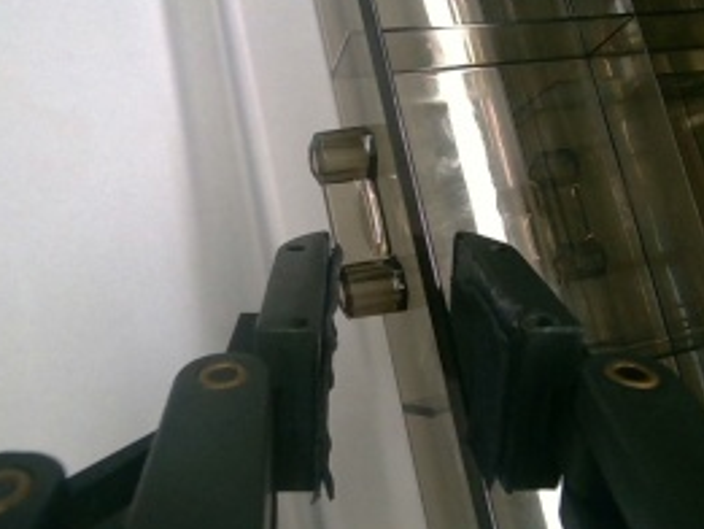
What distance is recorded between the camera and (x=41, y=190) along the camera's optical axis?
13.5 centimetres

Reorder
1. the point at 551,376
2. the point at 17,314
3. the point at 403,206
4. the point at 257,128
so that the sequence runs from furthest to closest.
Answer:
1. the point at 257,128
2. the point at 17,314
3. the point at 403,206
4. the point at 551,376

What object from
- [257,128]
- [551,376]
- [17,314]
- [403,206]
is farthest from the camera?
[257,128]

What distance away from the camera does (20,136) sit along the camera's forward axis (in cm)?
13.6

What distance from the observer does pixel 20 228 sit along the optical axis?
13.2 centimetres

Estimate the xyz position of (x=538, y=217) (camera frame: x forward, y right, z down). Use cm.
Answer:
(14.7, 4.6, -1.2)

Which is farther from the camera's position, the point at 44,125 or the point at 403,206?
the point at 44,125

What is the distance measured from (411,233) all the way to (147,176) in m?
0.079

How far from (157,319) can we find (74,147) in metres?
0.047

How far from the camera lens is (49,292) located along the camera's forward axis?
0.132 metres

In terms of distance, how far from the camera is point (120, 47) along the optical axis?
14.7cm

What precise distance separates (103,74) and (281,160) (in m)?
0.050

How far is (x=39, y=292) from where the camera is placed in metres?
0.131

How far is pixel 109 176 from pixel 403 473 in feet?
0.337

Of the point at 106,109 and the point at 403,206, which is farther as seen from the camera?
the point at 106,109

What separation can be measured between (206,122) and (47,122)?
0.038 m

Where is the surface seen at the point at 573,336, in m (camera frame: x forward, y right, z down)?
(0.069, 0.026, 0.008)

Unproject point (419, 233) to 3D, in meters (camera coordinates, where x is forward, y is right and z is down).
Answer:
(0.095, 0.011, -0.005)

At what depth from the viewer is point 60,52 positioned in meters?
0.143

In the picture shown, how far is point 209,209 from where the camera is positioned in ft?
0.480

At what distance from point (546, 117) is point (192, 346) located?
0.336 feet

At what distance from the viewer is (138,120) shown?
0.145 meters
